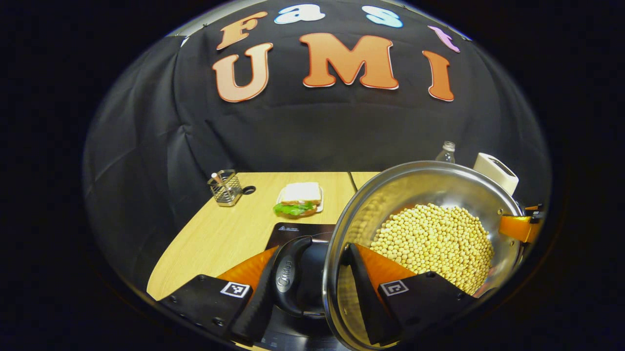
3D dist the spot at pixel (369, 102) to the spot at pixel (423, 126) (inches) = 10
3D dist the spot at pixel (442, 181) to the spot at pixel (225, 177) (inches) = 22
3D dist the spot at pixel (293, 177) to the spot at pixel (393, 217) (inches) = 19
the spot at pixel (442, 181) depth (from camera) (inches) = 7
